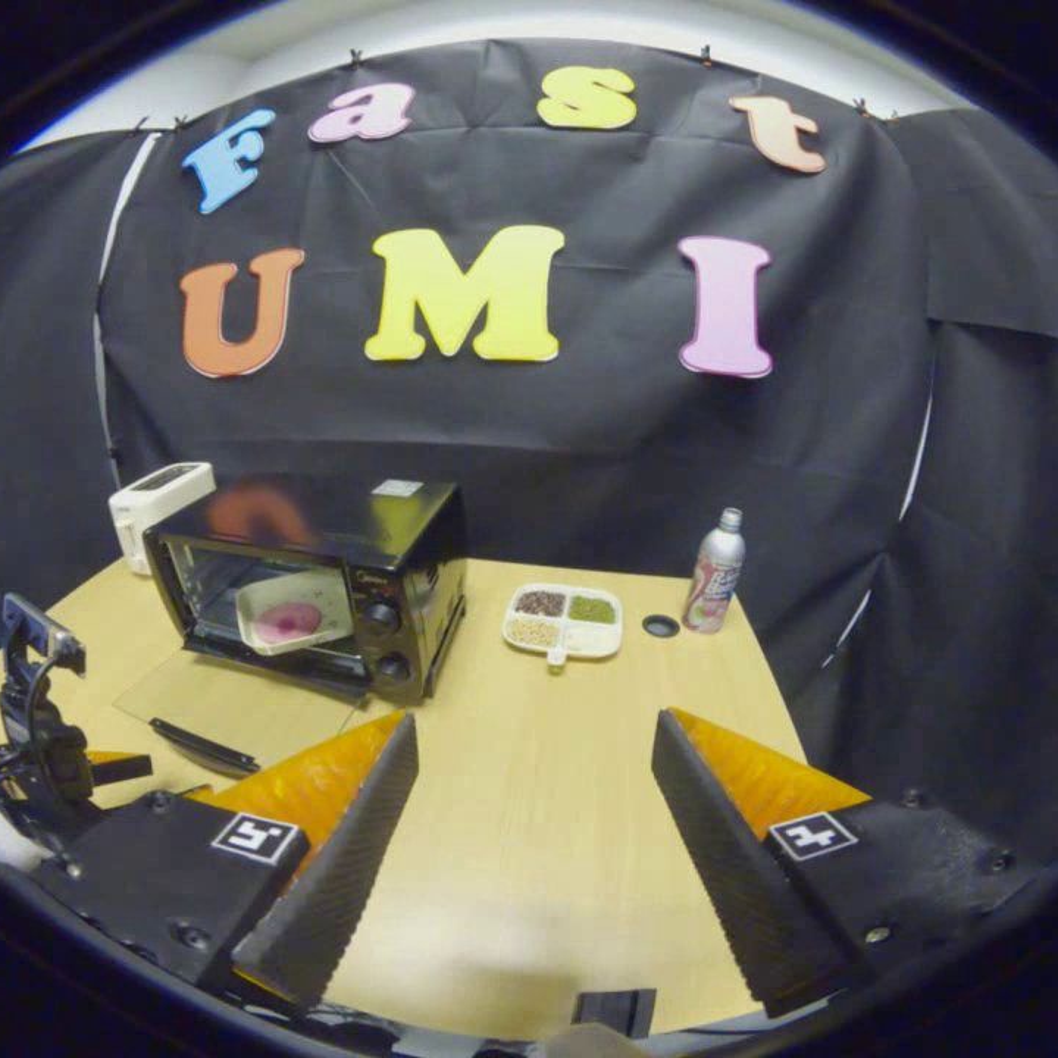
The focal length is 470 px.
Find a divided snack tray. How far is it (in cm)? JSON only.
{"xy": [559, 622], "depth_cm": 62.5}
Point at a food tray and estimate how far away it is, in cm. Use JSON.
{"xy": [318, 589], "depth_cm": 55.2}
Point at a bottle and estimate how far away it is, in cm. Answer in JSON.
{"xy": [722, 548], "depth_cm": 58.1}
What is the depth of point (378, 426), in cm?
78.2
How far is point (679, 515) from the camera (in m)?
0.80
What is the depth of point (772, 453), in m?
0.73
